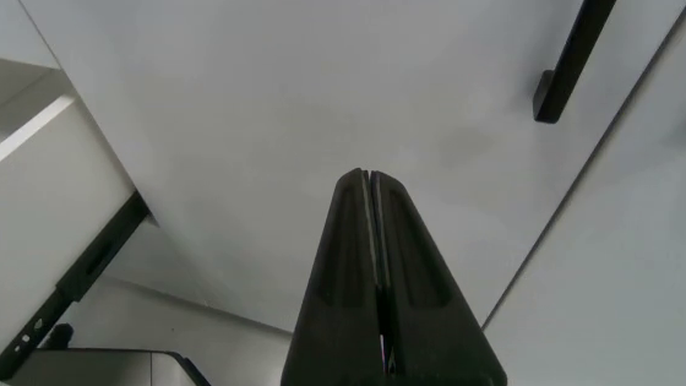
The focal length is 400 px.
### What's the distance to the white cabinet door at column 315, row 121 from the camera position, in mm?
274 mm

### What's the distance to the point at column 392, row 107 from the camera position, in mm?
245 mm

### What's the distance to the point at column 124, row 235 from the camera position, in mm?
439 mm

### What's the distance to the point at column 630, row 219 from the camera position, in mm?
267 mm

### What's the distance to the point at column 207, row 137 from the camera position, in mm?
321 mm

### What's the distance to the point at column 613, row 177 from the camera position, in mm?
244 mm

